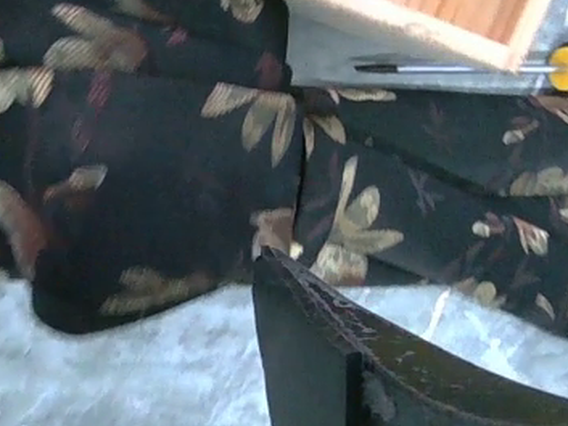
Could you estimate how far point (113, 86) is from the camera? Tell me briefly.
Depth: 13.9 cm.
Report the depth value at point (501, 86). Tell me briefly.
Roughly 25.2 cm.
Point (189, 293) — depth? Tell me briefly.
Maybe 15.9 cm.
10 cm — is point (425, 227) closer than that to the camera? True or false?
False
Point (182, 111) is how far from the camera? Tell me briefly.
Approximately 14.8 cm.
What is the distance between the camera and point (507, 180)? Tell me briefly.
I'd estimate 25.7 cm.
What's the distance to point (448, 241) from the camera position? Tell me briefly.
The depth is 23.9 cm.
